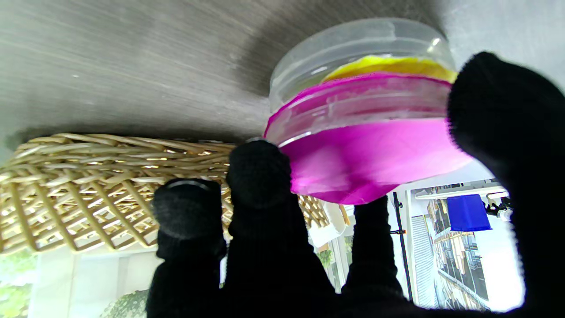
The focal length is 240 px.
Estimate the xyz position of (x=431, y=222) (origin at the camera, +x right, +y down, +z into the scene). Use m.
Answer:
(1.336, 0.616, 2.244)

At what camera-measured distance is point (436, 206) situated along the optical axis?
2.234 m

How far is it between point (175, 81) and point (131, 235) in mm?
90

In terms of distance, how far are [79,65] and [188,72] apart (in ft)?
0.140

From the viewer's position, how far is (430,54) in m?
0.086

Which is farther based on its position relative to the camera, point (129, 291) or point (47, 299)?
point (129, 291)

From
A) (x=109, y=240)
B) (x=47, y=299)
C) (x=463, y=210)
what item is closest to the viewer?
(x=109, y=240)

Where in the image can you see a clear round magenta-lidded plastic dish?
[367, 146]

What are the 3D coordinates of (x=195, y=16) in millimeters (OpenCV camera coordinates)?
(-31, -47, 80)

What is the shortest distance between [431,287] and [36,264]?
8.737ft

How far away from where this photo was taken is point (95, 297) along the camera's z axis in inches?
16.44

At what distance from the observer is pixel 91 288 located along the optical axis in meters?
0.417

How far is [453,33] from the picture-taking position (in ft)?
0.318

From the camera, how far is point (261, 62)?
0.347 ft

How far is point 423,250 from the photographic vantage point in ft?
7.182

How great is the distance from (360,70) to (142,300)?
22.71 inches

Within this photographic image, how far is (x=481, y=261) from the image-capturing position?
2171 millimetres
